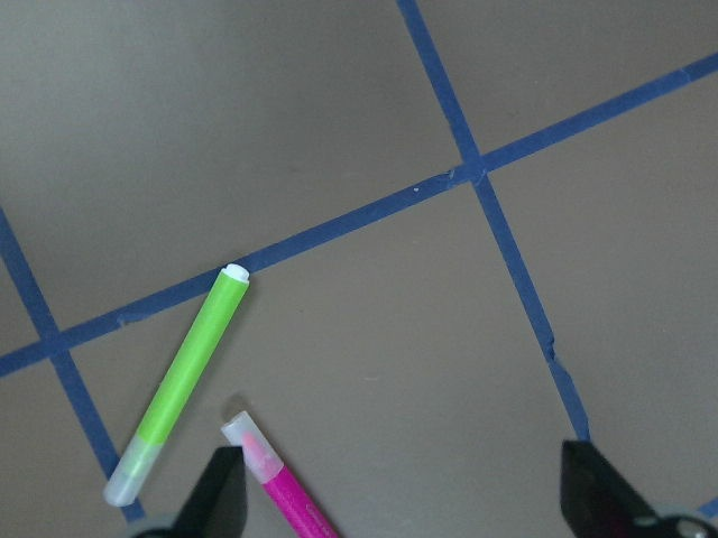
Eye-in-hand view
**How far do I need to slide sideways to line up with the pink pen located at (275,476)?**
left 2.2 in

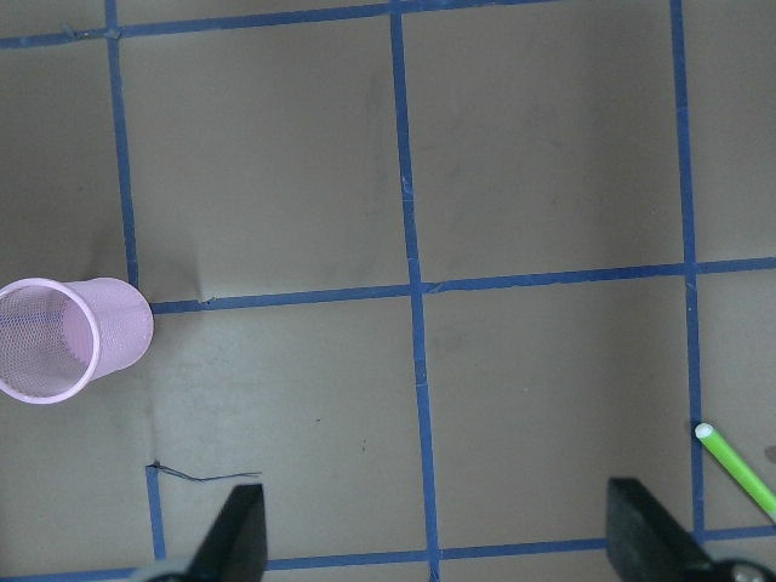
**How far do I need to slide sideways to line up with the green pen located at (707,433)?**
right 10.2 in

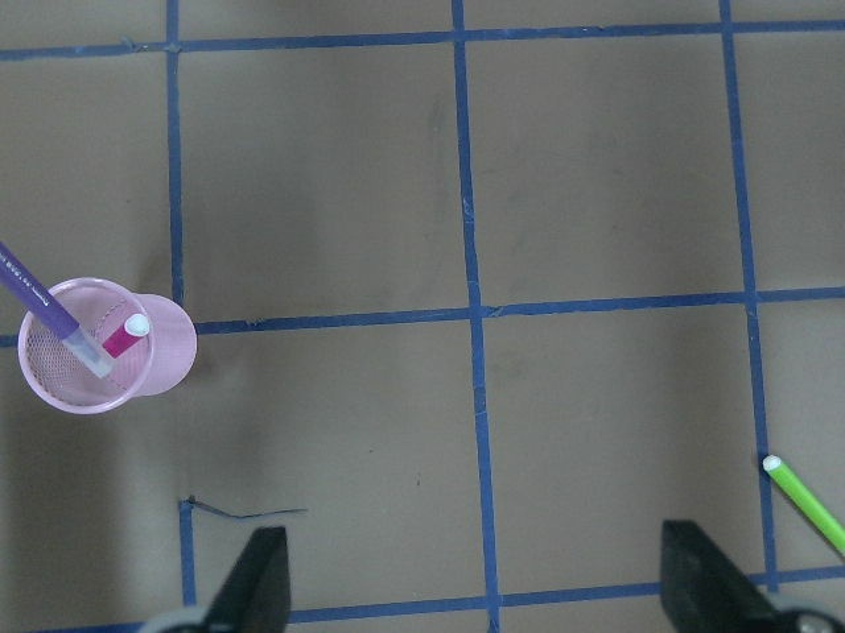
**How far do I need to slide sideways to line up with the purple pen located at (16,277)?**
left 9.2 in

